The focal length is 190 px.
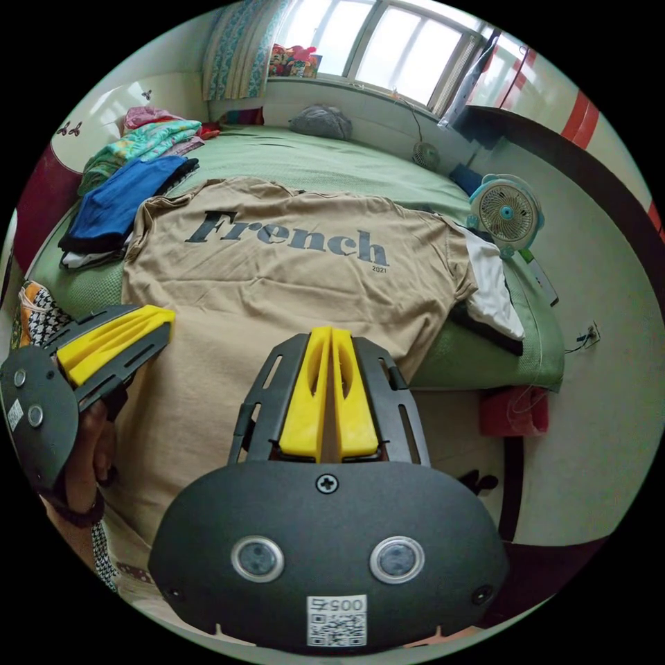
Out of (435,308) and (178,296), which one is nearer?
(178,296)

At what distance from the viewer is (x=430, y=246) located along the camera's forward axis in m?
0.36

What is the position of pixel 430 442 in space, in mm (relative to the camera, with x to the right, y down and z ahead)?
(399, 443, 673)

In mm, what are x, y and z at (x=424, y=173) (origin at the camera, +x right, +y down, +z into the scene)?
(554, -994, 856)

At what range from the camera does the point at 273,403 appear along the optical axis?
73mm

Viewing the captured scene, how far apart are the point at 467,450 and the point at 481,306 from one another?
80.5 cm

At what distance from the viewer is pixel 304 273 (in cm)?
27.3

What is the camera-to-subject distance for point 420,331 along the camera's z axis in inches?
10.92

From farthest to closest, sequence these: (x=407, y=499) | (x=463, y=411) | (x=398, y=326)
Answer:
(x=463, y=411)
(x=398, y=326)
(x=407, y=499)

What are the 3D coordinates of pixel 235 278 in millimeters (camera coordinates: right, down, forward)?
(-142, -83, 250)

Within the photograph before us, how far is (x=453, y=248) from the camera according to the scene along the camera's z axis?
32.9cm

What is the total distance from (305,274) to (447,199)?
879mm

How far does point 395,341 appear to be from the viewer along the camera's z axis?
0.865 ft

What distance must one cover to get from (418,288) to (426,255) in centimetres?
10.4

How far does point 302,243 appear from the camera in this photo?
0.989 feet

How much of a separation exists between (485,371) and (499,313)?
126mm

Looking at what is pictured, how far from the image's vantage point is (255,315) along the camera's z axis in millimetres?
236

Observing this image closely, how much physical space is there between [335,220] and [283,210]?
107mm

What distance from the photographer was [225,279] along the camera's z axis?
247 mm

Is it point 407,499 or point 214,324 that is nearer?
point 407,499

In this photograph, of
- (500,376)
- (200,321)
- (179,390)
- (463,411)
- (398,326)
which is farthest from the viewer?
(463,411)

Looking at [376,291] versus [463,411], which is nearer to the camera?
[376,291]

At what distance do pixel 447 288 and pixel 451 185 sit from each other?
1.25 m
